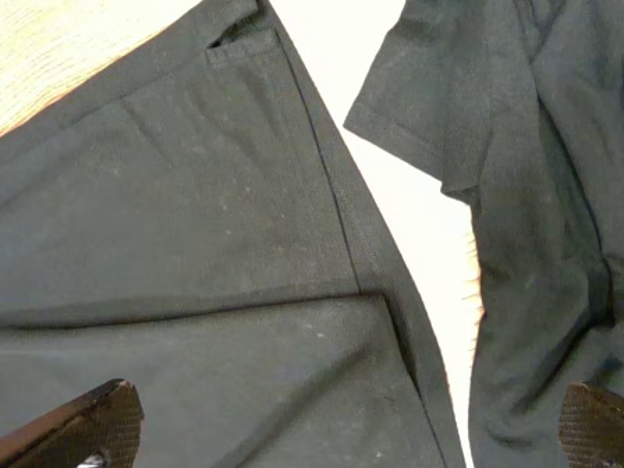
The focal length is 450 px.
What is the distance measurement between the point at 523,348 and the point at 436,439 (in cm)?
8.1

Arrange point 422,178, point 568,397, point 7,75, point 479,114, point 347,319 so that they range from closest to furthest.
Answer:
point 568,397 → point 479,114 → point 422,178 → point 347,319 → point 7,75

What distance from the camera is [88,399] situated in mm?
83

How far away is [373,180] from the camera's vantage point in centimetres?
26.3

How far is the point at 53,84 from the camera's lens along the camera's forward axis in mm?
321

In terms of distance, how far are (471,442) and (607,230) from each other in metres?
0.148

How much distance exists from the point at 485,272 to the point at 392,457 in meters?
0.135

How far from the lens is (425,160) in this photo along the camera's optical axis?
251mm

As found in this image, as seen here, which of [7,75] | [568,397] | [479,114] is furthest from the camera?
[7,75]

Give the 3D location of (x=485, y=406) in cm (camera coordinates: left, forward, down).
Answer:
(-10.3, 25.8, 10.2)

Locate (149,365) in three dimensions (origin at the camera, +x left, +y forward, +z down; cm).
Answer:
(11.5, 33.2, 9.4)

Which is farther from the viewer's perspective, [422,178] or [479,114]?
[422,178]

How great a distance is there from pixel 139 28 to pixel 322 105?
130 mm

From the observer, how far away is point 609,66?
211 mm

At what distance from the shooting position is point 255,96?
0.909ft

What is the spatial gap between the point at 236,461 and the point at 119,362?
0.111 metres

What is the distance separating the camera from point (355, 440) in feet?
0.952

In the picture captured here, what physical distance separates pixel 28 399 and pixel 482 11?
422mm

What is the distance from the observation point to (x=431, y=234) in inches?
10.16

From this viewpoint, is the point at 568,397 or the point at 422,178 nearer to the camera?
the point at 568,397

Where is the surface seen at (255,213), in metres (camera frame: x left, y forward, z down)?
(0.035, 0.290, -0.013)

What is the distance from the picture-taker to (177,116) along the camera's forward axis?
11.65 inches

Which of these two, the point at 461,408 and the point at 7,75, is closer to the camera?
the point at 461,408
